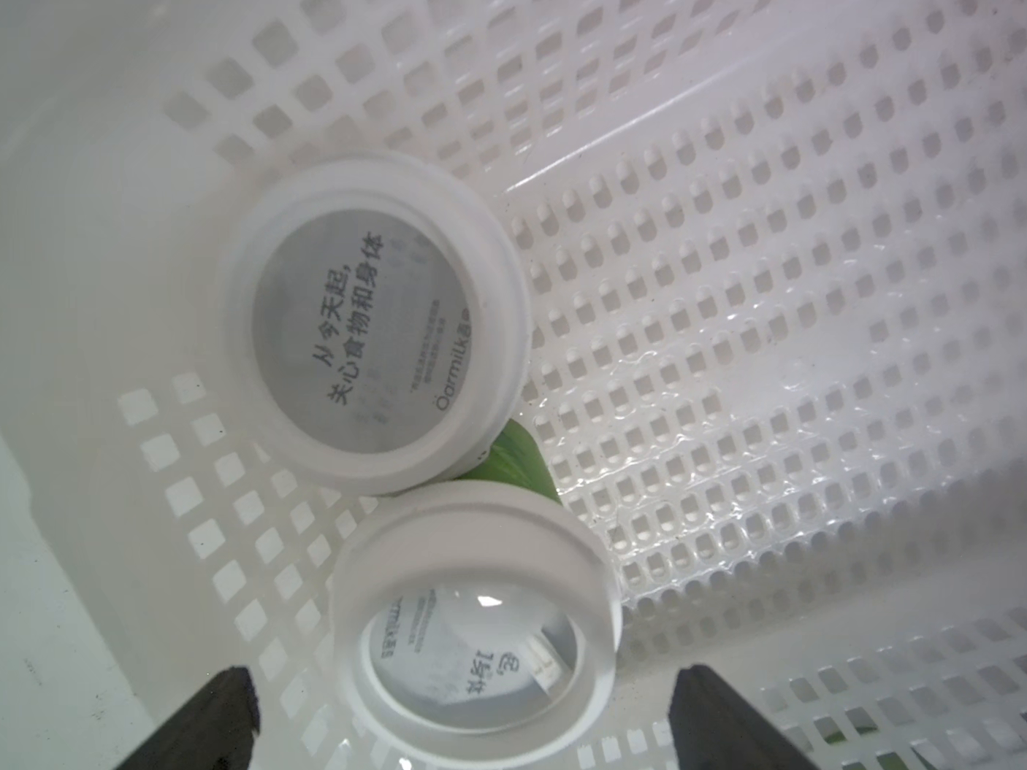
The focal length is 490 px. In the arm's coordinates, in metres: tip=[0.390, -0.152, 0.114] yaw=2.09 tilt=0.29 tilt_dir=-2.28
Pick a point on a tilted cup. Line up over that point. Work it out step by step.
Tilted cup: pixel (475, 627)
Where the gripper would land: (475, 623)
Error right in the image ≈ 0.000 m
Error up in the image ≈ -0.001 m
Image right, in the arm's axes = (cos(yaw), sin(yaw)) = (cos(2.09), sin(2.09)) = (-0.496, 0.868)
Image up, in the arm's axes = (-sin(yaw), cos(yaw)) = (-0.868, -0.496)
Move = error right × image right + error up × image up = 0.000 × (-0.496, 0.868) + (-0.001) × (-0.868, -0.496) = (0.001, 0.000) m
New position = tip + move = (0.390, -0.152) + (0.001, 0.000) = (0.391, -0.152) m
Distance to move = √(0.001² + 0.000²) = 0.001 m
Lined up before moving (within 0.02 m)? 0.001 < 0.02, so yes
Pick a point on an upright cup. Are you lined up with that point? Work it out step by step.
Upright cup: pixel (382, 322)
Where the gripper would land: (475, 623)
Error right in the image ≈ -0.020 m
Error up in the image ≈ 0.066 m
Image right, in the arm's axes = (cos(yaw), sin(yaw)) = (cos(2.09), sin(2.09)) = (-0.496, 0.868)
Image up, in the arm's axes = (-sin(yaw), cos(yaw)) = (-0.868, -0.496)
Move = error right × image right + error up × image up = -0.020 × (-0.496, 0.868) + 0.066 × (-0.868, -0.496) = (-0.047, -0.050) m
New position = tip + move = (0.390, -0.152) + (-0.047, -0.050) = (0.343, -0.202) m
Distance to move = √((-0.047)² + (-0.050)²) = 0.069 m
Lined up (within 0.02 m)? 0.069 ≥ 0.02, so no
